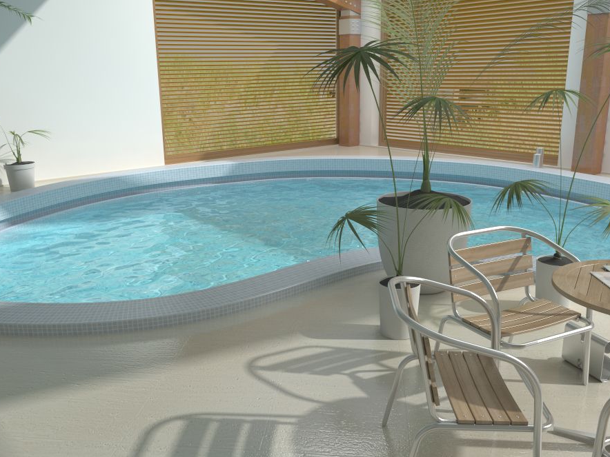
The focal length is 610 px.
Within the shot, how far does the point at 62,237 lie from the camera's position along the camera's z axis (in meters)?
6.96

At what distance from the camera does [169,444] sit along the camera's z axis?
2.61 meters

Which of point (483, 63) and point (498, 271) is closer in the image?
point (498, 271)

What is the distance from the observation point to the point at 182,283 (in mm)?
5382

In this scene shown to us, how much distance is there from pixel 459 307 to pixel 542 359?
0.80 meters

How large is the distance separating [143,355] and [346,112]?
9.71 m

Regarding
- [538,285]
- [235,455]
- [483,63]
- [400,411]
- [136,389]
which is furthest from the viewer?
[483,63]

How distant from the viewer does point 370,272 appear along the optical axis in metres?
4.82

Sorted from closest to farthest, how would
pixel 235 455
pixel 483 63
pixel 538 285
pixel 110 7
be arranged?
pixel 235 455 → pixel 538 285 → pixel 110 7 → pixel 483 63

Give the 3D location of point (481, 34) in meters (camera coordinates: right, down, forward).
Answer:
(3.06, -3.35, 10.75)

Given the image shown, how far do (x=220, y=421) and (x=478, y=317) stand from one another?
52.7 inches

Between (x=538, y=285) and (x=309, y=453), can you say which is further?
(x=538, y=285)

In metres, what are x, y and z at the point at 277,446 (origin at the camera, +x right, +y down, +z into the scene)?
(-0.12, 0.93, 2.59)

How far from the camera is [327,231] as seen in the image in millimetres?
7081

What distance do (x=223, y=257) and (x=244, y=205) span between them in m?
2.47

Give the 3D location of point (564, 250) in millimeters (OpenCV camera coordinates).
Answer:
(1296, 111, 3099)

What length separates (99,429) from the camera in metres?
2.73

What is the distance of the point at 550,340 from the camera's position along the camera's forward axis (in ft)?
9.19

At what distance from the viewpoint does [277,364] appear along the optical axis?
332cm

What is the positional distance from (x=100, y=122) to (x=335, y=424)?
26.1 ft

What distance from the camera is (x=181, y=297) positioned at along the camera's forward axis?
4.11 metres

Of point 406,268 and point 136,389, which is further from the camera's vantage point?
point 406,268

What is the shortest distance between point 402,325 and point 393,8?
6.06 feet
